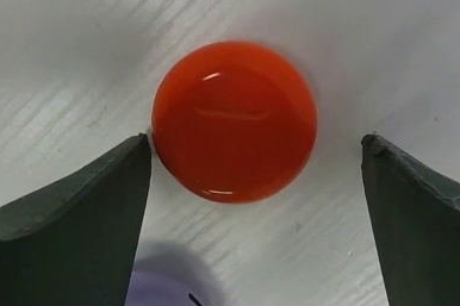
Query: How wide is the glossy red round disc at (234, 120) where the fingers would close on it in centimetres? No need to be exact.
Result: 5 cm
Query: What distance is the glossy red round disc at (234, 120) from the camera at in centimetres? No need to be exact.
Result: 13 cm
